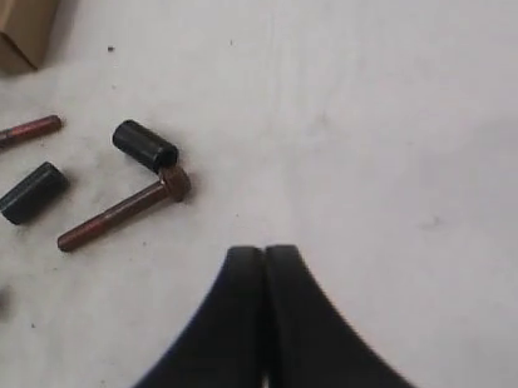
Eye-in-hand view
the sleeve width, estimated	1.7 cm
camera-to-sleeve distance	32.4 cm
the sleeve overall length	3.8 cm
